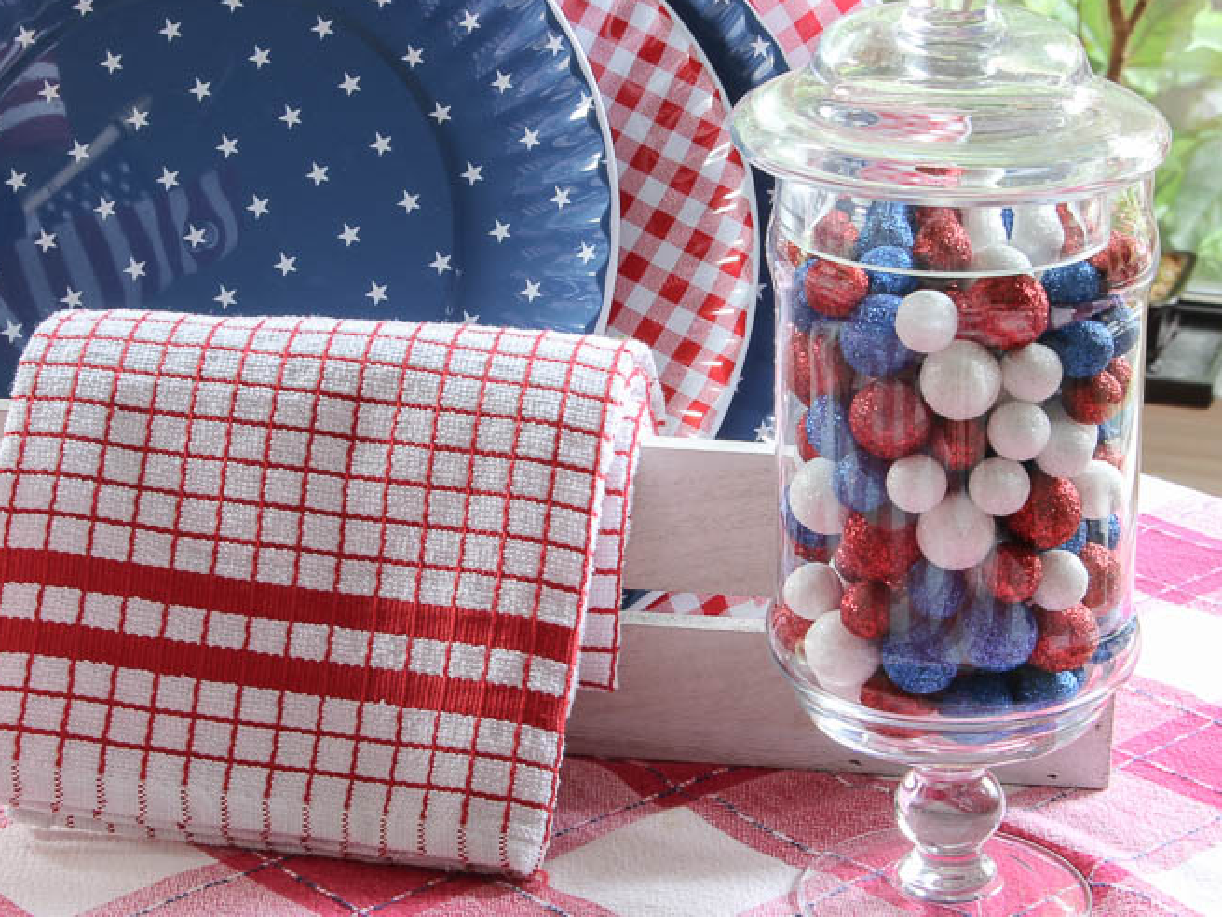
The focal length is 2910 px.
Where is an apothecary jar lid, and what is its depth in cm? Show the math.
Pixel: (952, 79)
Edges: (744, 97), (1161, 116)
Size in the image = √((1161 - 744)² + (116 - 97)²) = 417 px
Physical size ≈ 12.2 cm
Depth = focal length × physical size / size in the image = 2910 × 12.2 / 417 = 85.1 cm
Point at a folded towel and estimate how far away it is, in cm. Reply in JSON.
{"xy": [300, 580], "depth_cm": 95.8}
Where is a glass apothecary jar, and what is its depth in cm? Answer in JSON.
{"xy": [958, 416], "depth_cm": 84.1}
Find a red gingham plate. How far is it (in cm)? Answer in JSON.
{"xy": [656, 161], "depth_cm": 116.8}
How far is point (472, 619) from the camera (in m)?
0.945
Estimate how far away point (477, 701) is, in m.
0.939
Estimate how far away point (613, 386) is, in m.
0.961
